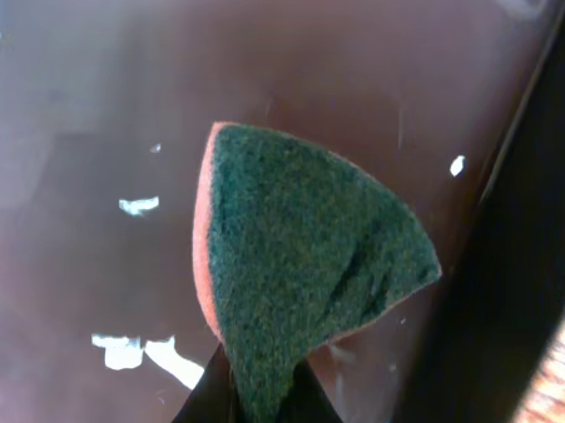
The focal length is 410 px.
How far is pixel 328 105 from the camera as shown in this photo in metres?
0.103

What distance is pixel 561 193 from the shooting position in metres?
0.106

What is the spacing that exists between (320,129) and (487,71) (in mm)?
42

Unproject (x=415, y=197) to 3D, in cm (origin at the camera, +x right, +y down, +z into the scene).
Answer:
(3.4, -0.4, 10.6)

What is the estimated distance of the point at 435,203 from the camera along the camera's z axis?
106 mm

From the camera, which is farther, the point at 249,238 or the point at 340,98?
the point at 340,98

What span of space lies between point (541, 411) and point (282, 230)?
96 mm

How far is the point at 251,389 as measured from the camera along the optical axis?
0.071 meters

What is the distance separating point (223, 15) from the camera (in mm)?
106

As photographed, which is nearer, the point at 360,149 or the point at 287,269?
the point at 287,269

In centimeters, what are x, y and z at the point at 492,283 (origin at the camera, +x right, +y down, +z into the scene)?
(5.5, 1.9, 11.0)

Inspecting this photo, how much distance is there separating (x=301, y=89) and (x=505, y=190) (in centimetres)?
5.8

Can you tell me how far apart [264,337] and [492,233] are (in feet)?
0.228

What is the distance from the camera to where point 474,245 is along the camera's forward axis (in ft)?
0.364

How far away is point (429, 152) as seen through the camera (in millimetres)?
104

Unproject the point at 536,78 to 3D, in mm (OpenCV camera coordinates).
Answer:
(62, -33, 103)

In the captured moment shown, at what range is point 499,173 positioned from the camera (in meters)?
0.107

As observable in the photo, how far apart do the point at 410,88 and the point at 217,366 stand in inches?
3.04

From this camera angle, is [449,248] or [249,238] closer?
[249,238]

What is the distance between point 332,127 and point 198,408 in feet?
0.234

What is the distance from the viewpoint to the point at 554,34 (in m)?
0.101
